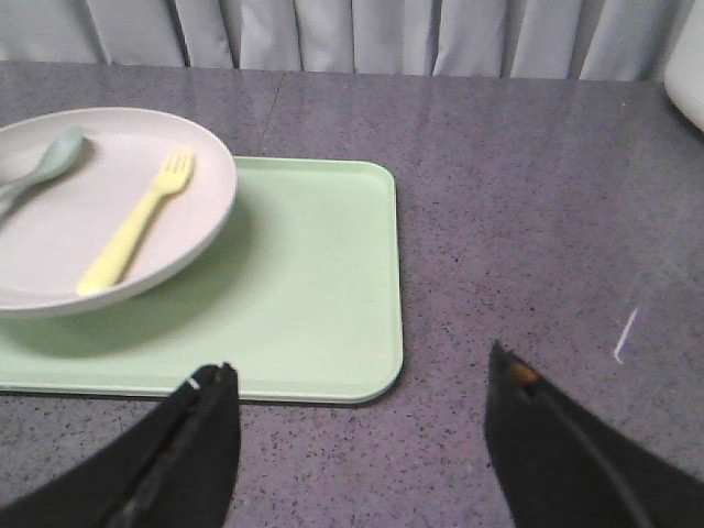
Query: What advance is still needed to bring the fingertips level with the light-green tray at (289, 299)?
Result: approximately 25.7cm
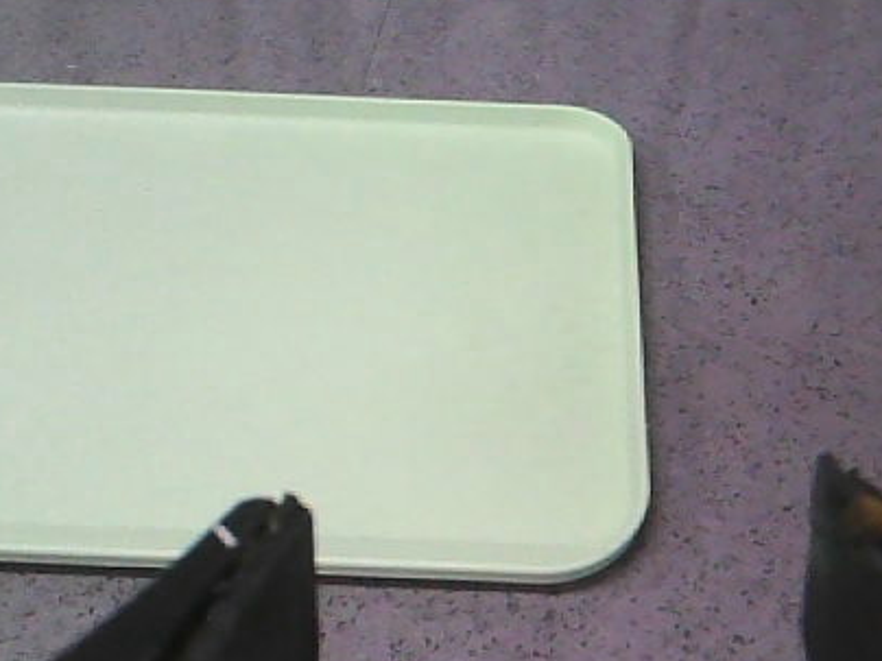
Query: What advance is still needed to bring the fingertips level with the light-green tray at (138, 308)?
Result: approximately 28.8cm
